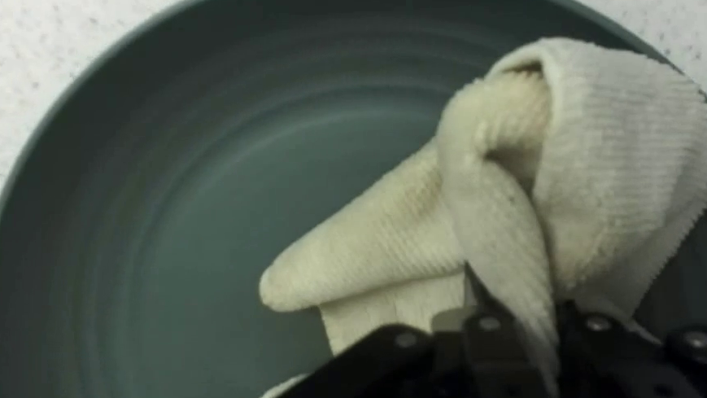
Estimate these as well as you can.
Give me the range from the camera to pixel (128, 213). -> ~208mm
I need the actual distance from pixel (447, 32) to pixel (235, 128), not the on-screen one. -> ~75mm
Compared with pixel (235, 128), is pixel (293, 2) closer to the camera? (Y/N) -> Y
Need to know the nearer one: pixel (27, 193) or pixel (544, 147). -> pixel (544, 147)
